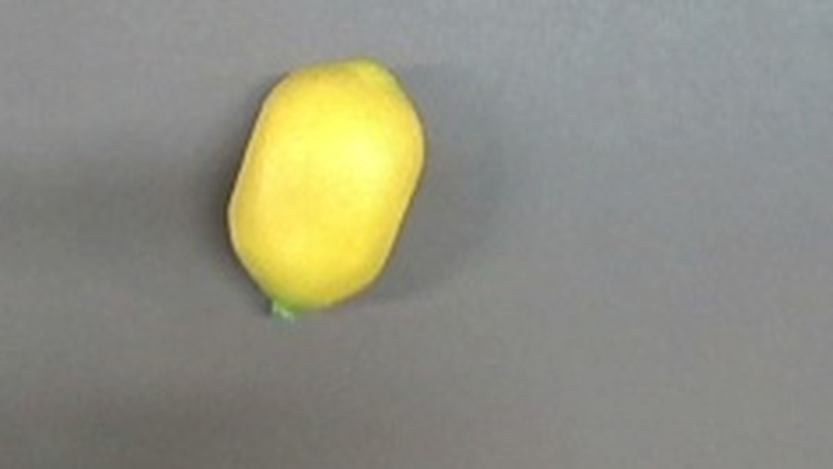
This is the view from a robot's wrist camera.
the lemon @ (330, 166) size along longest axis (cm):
9.1
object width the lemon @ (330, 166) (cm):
5.7
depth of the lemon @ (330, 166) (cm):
44.2
